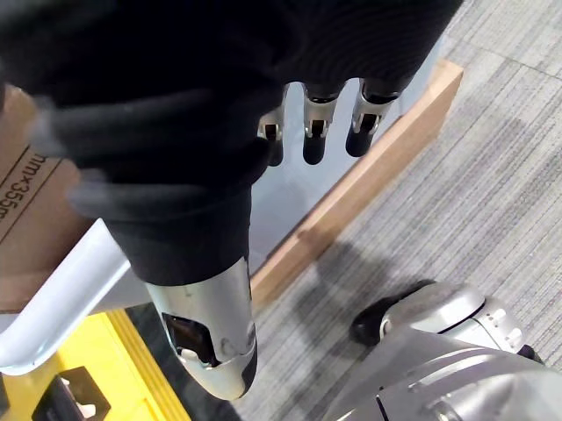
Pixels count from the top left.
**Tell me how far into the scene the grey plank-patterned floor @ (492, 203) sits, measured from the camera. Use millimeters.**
500 millimeters

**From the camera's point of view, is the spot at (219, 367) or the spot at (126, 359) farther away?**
the spot at (126, 359)

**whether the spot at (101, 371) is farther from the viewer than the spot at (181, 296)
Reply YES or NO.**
YES

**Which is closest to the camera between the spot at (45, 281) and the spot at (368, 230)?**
the spot at (45, 281)

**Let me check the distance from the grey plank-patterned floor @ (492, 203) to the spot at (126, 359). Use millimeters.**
739 millimeters

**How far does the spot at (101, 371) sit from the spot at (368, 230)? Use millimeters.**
590 millimeters

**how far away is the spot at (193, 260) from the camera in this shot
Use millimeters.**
63 millimeters

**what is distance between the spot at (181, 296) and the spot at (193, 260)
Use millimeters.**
11 millimeters

